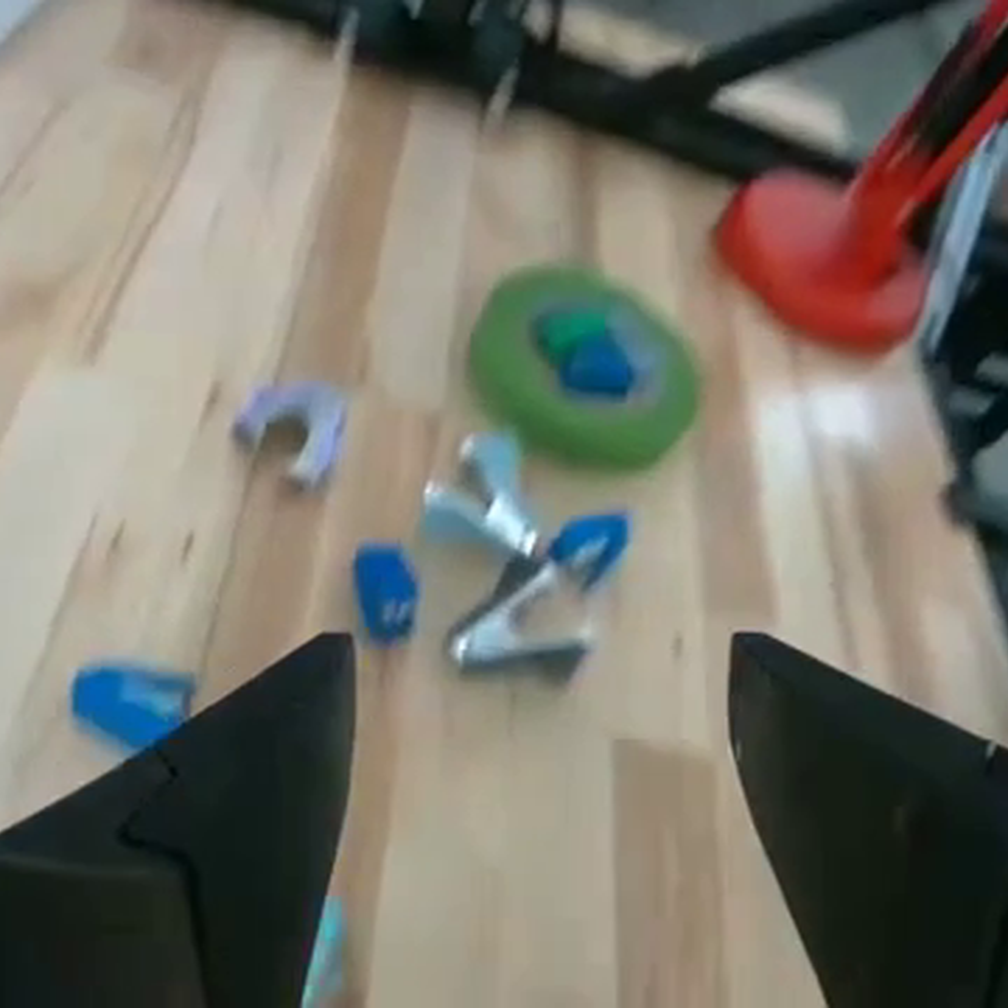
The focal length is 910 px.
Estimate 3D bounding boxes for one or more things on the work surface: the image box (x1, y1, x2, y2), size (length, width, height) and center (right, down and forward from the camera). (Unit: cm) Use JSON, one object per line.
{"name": "silver metal bracket", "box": [420, 434, 540, 560], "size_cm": [6.9, 4.6, 2.0], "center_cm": [-1.2, -0.4, 40.6]}
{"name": "purple U-shaped piece", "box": [235, 381, 347, 490], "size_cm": [5.0, 4.5, 1.7], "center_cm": [-8.8, -3.5, 39.5]}
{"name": "green round dish", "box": [468, 266, 700, 470], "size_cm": [12.1, 11.2, 2.2], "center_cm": [3.9, -6.7, 47.4]}

